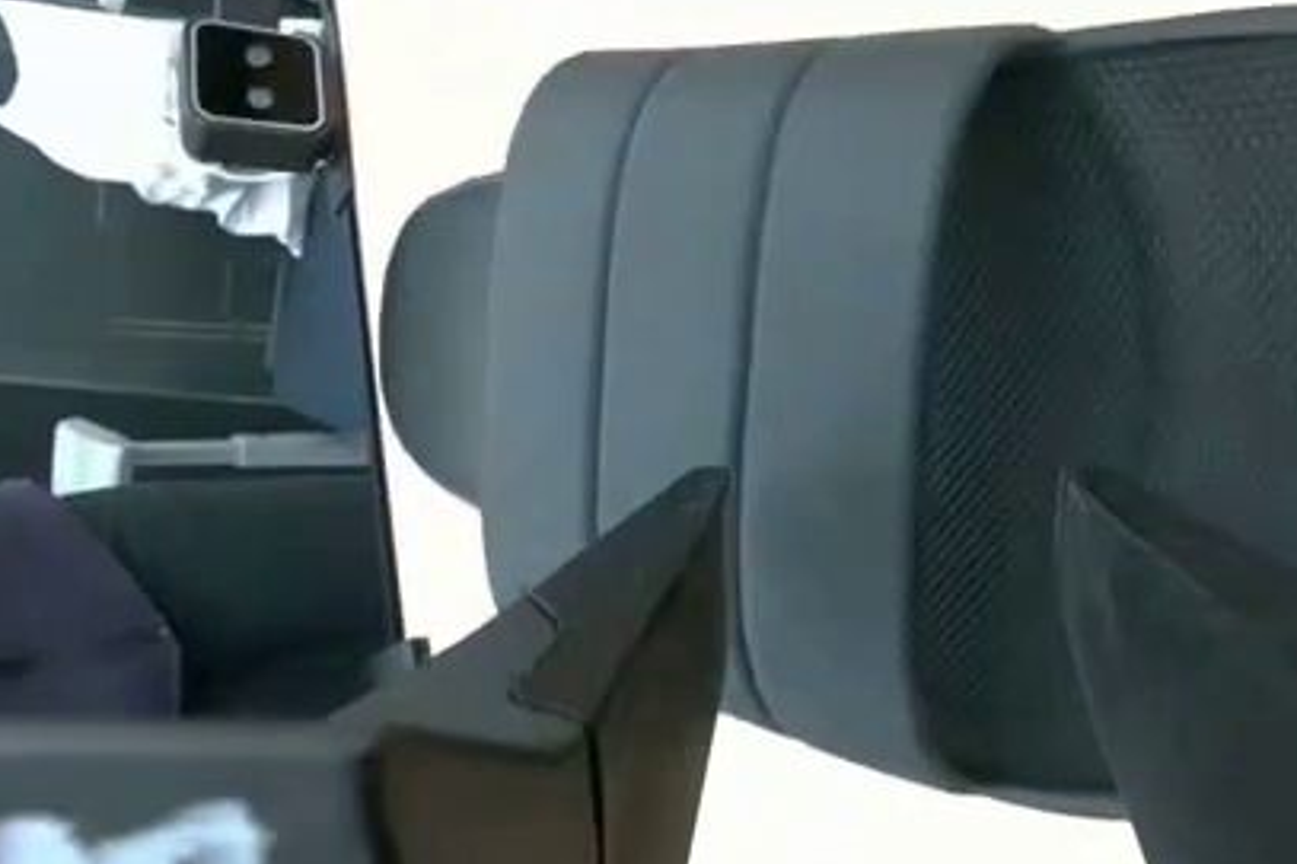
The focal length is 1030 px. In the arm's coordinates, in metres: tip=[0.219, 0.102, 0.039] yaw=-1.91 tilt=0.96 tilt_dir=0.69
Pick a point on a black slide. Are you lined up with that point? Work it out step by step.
Black slide: at (1215, 256)
Where the gripper would land if lowered straight down: (890, 507)
Offset right in the image: about 0.026 m
Offset up in the image: about 0.026 m
Image right, in the arm's axes = (cos(yaw), sin(yaw)) = (cos(-1.91), sin(-1.91)) = (-0.333, -0.943)
Image up, in the arm's axes = (-sin(yaw), cos(yaw)) = (0.943, -0.333)
Move = offset right * image right + offset up * image up = 0.026 * (-0.333, -0.943) + 0.026 * (0.943, -0.333) = (0.016, -0.033) m
Target = tip + move = (0.219, 0.102) + (0.016, -0.033) = (0.235, 0.069) m
Length of the move = sqrt(0.016^2 + (-0.033)^2) = 0.037 m
Lined up (within 0.02 m)? 0.037 >= 0.02, so no
